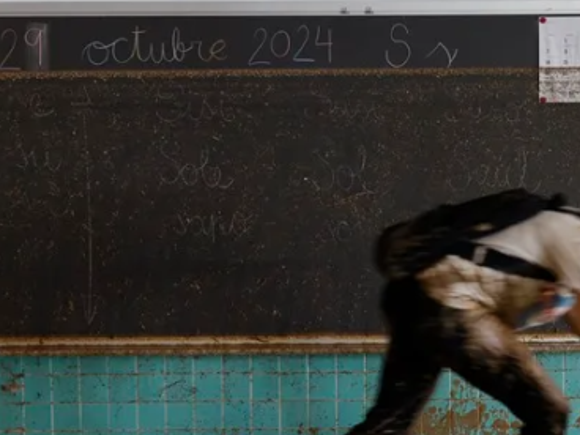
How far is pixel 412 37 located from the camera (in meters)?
3.78

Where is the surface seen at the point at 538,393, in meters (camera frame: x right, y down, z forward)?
(0.67, 0.47, 2.48)

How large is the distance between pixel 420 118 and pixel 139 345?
4.78 ft

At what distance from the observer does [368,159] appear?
3.79m

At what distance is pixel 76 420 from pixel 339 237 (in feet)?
4.31

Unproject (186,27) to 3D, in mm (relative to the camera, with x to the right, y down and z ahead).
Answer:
(-409, -755, 3806)

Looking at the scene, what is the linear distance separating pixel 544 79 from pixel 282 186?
3.73 ft

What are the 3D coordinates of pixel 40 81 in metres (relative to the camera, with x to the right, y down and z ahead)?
(-0.99, -0.54, 3.82)

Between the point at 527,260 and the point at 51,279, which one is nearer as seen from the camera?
the point at 527,260

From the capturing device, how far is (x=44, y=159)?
12.5ft

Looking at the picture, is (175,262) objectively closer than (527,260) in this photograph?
No

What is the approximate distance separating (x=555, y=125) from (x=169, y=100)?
1557 mm

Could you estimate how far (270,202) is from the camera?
3.80m

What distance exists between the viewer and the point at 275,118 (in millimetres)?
3794

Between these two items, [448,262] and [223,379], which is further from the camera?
[223,379]

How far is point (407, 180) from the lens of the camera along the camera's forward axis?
3.78 metres

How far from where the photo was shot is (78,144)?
382 cm

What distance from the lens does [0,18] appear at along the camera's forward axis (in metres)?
3.83

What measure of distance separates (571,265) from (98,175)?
2.11 meters

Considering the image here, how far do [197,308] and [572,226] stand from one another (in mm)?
1831

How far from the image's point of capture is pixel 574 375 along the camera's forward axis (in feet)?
12.5
